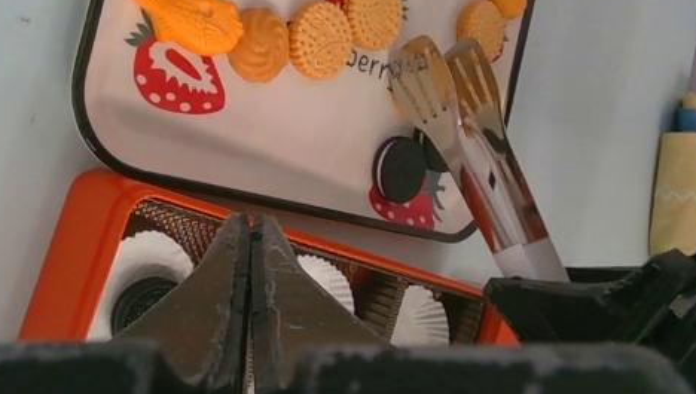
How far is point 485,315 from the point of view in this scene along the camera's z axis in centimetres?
49.0

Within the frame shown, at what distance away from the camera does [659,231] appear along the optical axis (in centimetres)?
79.4

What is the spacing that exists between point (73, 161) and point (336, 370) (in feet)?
0.968

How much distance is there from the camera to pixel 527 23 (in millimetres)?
534

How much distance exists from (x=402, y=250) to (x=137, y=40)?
0.258 metres

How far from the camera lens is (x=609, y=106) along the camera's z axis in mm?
688

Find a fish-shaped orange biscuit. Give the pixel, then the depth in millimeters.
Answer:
(186, 14), 306 millimeters

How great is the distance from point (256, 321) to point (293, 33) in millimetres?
307

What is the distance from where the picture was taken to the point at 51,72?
28.0 centimetres

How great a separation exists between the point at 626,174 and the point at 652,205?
83 mm

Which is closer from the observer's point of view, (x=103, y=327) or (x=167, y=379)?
(x=167, y=379)

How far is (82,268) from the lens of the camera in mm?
263

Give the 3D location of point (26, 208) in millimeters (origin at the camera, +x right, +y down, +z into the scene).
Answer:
(-151, 6, 283)

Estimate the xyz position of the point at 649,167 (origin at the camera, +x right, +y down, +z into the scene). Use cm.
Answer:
(33.9, -3.6, 78.2)

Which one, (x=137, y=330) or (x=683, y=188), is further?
(x=683, y=188)

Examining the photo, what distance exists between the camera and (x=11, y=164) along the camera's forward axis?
274mm

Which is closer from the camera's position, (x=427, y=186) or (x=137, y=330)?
(x=137, y=330)

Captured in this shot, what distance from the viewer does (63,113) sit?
288mm
